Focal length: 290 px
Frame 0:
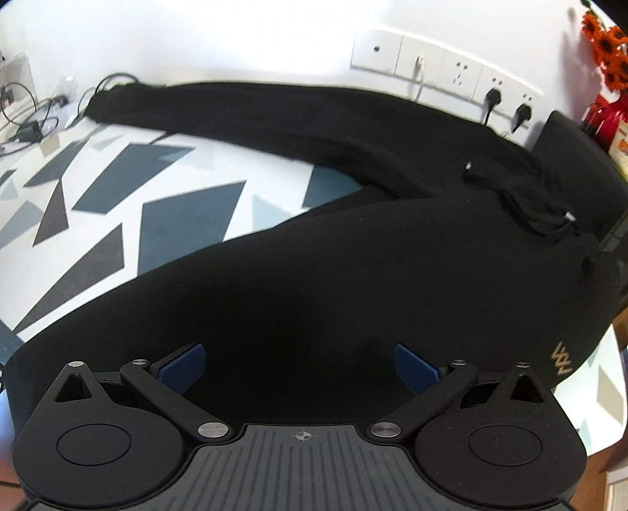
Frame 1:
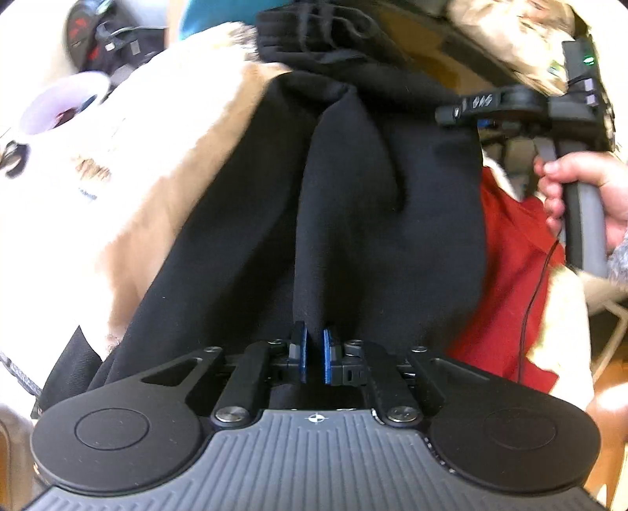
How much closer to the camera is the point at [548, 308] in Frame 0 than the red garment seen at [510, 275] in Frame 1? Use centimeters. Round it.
8 cm.
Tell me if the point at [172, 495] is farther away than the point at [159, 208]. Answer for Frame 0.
No.
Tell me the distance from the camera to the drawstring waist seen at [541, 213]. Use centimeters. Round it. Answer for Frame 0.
About 24 cm.
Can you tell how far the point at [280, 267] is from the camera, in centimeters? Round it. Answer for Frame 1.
About 20 cm.
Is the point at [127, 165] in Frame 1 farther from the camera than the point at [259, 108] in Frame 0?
No.
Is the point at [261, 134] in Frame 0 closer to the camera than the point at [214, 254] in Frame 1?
No.
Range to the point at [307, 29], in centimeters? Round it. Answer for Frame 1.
About 25 cm.
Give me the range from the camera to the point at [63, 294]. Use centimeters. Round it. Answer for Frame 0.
About 17 cm.
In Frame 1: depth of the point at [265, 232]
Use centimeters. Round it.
About 20 cm.
